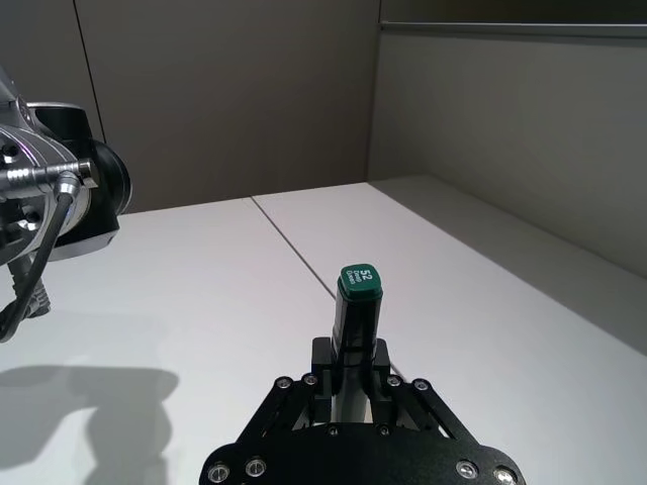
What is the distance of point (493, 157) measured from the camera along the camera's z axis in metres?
0.908

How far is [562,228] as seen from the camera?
31.27 inches

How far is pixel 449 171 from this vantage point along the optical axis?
1.054m

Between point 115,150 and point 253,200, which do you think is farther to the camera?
point 115,150

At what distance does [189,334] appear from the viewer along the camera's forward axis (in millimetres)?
500

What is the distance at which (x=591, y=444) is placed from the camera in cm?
39.5

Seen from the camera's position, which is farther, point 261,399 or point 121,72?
point 121,72

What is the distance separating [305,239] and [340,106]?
109.6 centimetres

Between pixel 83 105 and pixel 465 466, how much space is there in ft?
4.874

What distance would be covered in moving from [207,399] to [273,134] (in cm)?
130.1

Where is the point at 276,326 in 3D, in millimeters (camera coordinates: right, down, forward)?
(-64, 109, 517)

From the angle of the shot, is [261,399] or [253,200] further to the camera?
[253,200]

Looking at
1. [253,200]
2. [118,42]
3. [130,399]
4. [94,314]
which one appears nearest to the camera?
[130,399]

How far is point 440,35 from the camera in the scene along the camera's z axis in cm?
97.0

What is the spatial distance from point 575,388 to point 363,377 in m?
0.418

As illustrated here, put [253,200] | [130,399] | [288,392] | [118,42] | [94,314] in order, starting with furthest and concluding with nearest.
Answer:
[118,42], [253,200], [94,314], [130,399], [288,392]

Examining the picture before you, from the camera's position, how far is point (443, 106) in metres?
1.019

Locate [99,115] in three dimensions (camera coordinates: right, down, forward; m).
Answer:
(-0.732, -0.414, 1.273)

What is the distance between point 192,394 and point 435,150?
2.953 ft

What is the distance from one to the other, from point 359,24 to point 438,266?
48.77 inches

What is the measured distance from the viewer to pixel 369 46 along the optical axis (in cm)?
159.3

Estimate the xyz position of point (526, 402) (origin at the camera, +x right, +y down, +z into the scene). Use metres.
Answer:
(0.221, 0.176, 0.434)

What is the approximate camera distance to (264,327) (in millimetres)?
515
